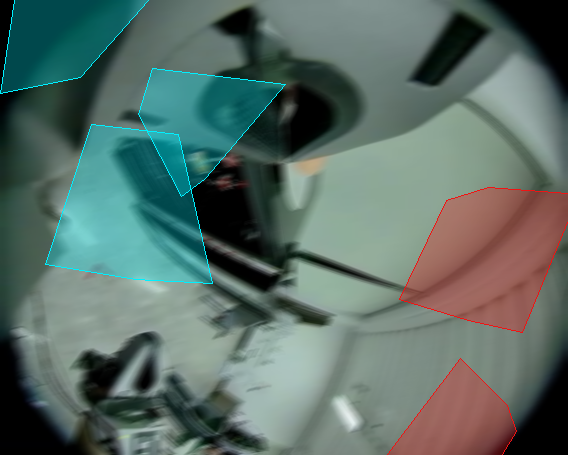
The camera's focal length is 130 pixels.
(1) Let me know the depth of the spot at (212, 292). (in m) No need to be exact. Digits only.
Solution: 1.6
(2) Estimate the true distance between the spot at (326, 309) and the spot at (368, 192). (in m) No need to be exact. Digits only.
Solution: 3.0
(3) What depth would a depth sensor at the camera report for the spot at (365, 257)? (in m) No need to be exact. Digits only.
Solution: 1.2
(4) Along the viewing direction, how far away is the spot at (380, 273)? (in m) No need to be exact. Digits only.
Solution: 1.3
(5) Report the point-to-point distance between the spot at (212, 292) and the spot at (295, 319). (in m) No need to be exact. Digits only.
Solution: 1.8
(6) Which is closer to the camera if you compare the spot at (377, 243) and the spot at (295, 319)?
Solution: spot at (377, 243)
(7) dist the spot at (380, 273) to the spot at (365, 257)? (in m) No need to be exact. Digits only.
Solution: 0.3
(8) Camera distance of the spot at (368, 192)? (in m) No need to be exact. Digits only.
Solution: 0.7
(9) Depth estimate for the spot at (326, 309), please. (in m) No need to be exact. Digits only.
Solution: 2.8
